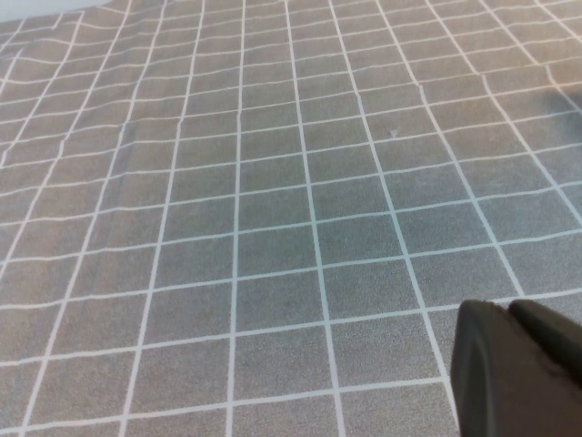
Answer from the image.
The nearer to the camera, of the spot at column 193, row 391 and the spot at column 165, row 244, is the spot at column 193, row 391.
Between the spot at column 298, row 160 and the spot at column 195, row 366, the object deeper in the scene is the spot at column 298, row 160.
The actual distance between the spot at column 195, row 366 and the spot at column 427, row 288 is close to 5 inches.
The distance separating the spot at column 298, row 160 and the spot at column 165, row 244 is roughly 4 inches.
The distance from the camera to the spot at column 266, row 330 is 11 inches.
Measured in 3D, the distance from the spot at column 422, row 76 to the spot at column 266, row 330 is 11 inches.
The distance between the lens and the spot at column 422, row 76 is 18 inches.
